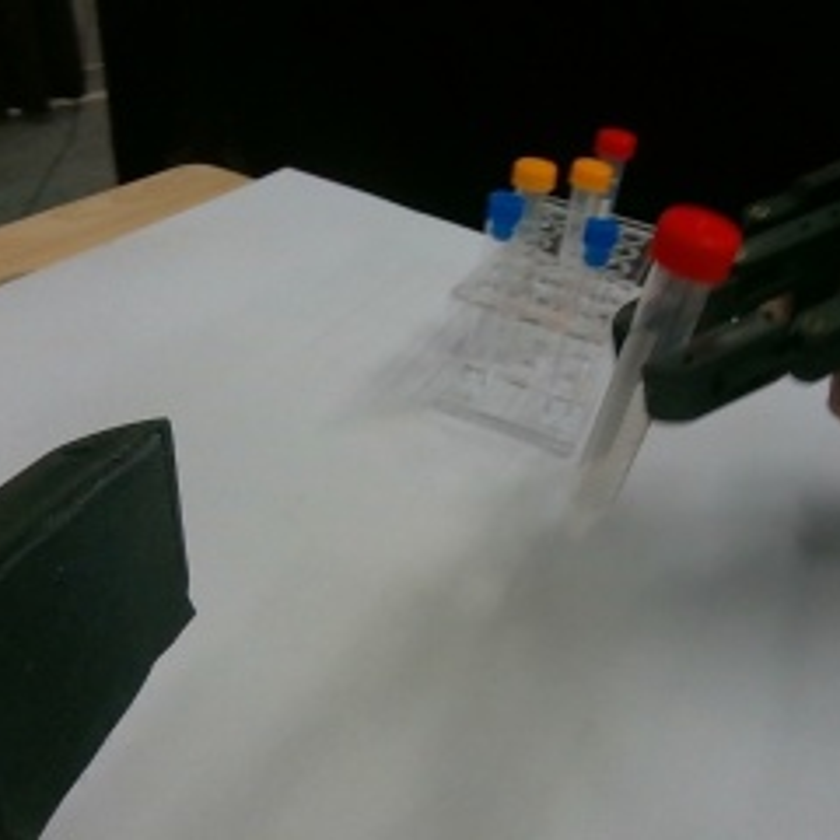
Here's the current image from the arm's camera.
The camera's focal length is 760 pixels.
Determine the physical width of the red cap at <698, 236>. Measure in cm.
approx. 2.0 centimetres
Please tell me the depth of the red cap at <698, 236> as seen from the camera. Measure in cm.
approx. 18.7 centimetres
